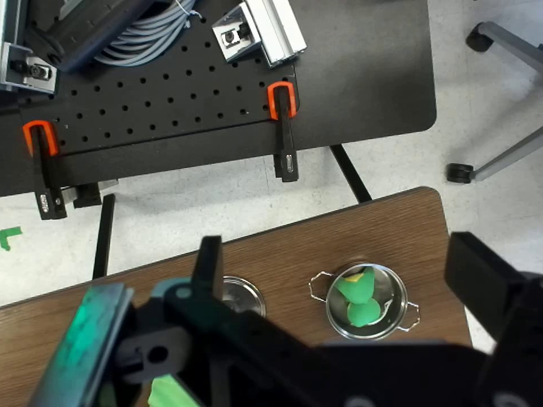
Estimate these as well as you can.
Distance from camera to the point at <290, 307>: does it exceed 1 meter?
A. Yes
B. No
B
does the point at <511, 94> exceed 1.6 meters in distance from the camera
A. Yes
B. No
B
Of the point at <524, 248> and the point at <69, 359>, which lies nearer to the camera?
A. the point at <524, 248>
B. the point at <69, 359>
B
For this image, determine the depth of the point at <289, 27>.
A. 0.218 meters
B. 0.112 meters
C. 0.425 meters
C
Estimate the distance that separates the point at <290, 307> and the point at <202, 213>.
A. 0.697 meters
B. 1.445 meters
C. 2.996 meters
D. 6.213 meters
A
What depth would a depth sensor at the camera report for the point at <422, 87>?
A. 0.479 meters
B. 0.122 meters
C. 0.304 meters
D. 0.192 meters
A
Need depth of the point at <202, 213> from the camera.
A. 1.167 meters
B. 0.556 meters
A
